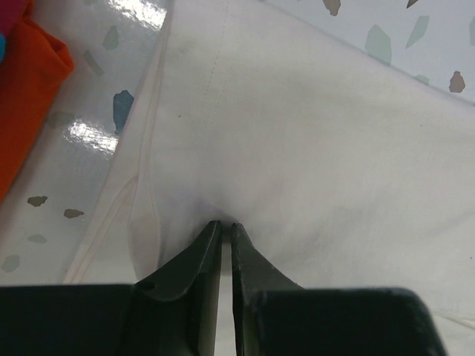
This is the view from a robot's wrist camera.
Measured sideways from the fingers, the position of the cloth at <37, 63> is 6.4 centimetres to the left.
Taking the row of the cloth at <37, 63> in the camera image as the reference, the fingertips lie below it.
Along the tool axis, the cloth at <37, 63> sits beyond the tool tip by 1.9 centimetres.
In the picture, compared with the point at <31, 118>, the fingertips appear lower.
